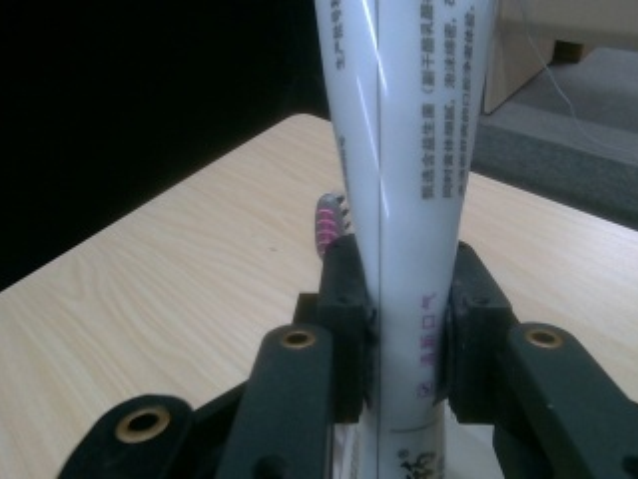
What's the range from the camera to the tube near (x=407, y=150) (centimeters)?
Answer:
7.2
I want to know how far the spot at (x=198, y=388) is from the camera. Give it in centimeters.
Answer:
33.0
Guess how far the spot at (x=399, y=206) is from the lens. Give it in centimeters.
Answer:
7.5
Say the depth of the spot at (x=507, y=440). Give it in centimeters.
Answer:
6.8
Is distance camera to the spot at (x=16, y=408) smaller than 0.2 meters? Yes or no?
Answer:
No.
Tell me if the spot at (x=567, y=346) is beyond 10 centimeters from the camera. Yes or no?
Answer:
No.
